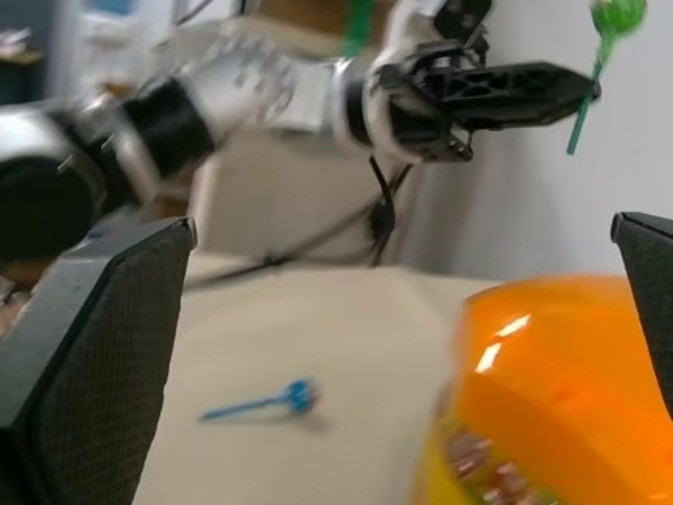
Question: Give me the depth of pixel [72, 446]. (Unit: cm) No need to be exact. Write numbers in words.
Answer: seven centimetres

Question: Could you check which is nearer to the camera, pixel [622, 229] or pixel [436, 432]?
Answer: pixel [622, 229]

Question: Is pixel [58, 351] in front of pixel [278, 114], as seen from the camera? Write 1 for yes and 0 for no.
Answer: 1

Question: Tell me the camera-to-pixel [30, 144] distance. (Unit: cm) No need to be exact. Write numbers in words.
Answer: thirty-one centimetres

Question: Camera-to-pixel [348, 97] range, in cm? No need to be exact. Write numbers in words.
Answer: thirty-nine centimetres

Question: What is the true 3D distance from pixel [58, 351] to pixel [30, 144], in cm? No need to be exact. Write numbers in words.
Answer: twenty-eight centimetres

